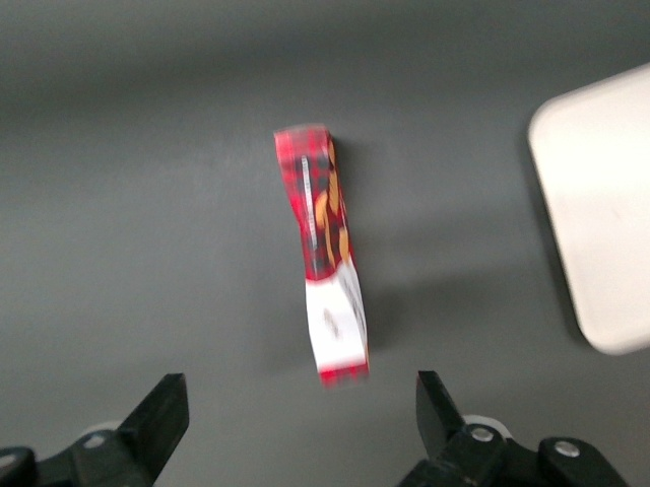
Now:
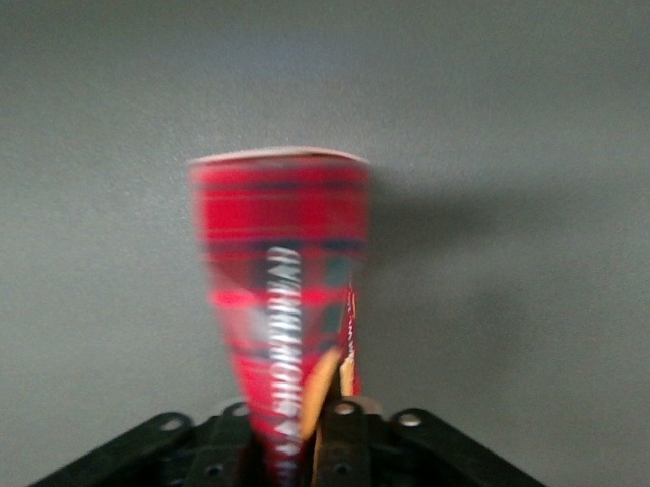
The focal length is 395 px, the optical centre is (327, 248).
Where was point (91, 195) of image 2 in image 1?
[196, 159]
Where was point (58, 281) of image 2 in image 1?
[179, 205]
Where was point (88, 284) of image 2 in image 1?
[195, 205]
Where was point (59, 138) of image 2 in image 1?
[179, 131]
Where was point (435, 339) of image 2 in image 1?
[374, 223]
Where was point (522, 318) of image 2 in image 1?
[417, 209]
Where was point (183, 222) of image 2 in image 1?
[243, 170]
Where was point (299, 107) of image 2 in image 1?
[299, 109]
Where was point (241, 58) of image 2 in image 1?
[269, 86]
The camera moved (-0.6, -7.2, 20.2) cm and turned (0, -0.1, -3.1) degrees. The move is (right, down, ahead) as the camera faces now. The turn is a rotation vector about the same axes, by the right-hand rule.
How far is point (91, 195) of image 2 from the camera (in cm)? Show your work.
In image 1: (196, 159)
Lens distortion: small
Without the rotation = (196, 159) rotated by (0, 0.1, 3.1) degrees = (202, 152)
Disparity in x = 202 - 91 = 111 px
Pixels from centre = 202 - 327 = -125 px
Depth = (focal length * move right - pixels from centre * move ahead) / disparity = (395 * (-0.6) - (-125) * 20.2) / 111 = (-237 - (-2525)) / 111 = 2288 / 111 = 20.6 cm
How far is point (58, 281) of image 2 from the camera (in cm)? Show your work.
In image 1: (179, 205)
Lens distortion: small
Without the rotation = (179, 205) rotated by (0, 0.1, 3.1) degrees = (182, 197)
Disparity in x = 182 - 58 = 124 px
Pixels from centre = 182 - 327 = -145 px
Depth = (focal length * move right - pixels from centre * move ahead) / disparity = (395 * (-0.6) - (-145) * 20.2) / 124 = (-237 - (-2929)) / 124 = 2692 / 124 = 21.7 cm
